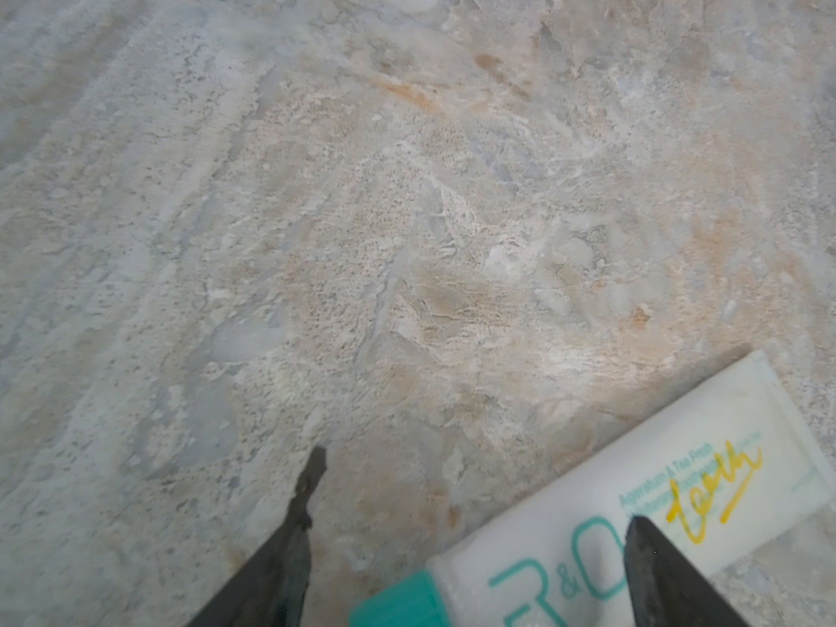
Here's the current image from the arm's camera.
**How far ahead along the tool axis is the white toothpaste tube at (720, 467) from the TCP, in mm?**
29 millimeters

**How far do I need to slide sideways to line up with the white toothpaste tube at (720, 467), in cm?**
Right 7.3 centimeters

